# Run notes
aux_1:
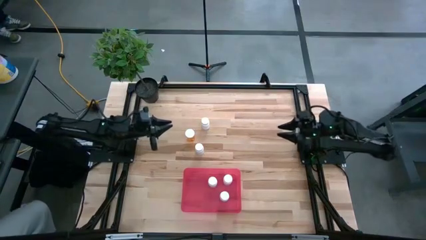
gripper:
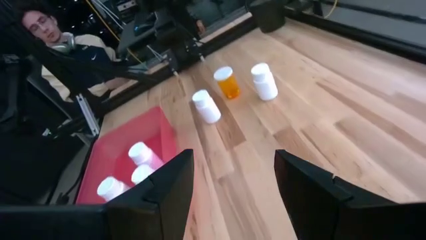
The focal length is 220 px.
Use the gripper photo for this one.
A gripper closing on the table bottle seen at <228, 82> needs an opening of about 4.2 centimetres.
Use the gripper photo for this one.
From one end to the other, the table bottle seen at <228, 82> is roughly 7.8 centimetres.
